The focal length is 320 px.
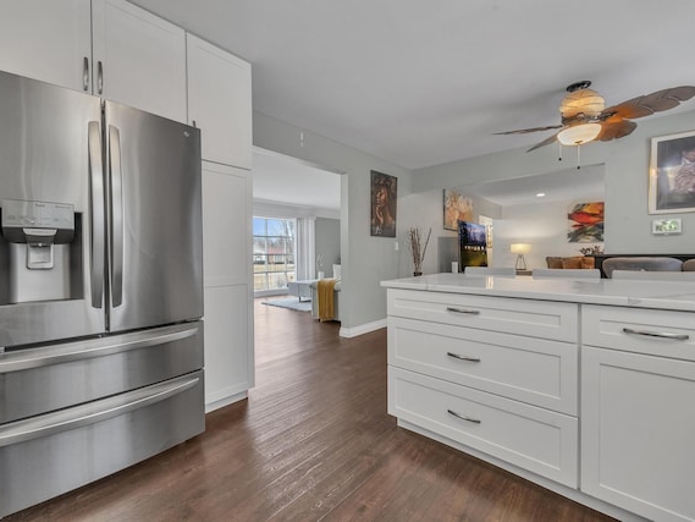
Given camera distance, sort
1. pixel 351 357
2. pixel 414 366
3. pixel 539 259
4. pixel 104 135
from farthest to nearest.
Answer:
pixel 539 259 > pixel 351 357 > pixel 414 366 > pixel 104 135

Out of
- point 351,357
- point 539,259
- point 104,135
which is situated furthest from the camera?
point 539,259

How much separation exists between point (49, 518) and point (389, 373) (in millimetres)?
1628

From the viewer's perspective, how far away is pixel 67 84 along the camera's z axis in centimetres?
148

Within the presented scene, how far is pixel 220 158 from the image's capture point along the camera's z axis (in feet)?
6.90

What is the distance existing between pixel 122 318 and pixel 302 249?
26.2ft

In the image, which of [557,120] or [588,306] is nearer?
[588,306]

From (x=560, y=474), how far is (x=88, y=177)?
2.33 m

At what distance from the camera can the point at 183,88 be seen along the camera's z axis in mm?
1921

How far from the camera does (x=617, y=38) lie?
2.15 metres

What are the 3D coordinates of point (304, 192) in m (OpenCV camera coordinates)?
(-0.96, -1.52, 7.10)

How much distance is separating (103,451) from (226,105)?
2.05 metres

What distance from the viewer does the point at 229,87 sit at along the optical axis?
7.10 feet

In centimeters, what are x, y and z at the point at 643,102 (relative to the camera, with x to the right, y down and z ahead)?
(202, -109, 229)

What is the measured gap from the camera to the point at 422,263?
5.61m

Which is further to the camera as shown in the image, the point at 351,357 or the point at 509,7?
the point at 351,357

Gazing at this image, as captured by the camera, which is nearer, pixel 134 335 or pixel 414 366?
pixel 134 335

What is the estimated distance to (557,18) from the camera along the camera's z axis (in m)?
1.95

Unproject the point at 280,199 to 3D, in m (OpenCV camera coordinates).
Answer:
(-1.73, -1.56, 8.13)

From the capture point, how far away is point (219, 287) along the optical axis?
210 centimetres

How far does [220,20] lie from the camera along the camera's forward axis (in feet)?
6.16

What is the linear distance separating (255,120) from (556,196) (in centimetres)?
751

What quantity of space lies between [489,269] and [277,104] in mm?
2364
